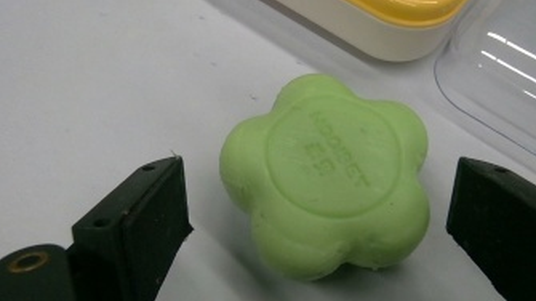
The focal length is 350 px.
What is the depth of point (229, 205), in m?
0.13
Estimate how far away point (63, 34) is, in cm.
16.0
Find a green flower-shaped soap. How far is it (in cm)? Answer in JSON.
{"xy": [330, 176], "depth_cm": 9.5}
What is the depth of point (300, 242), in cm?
9.0
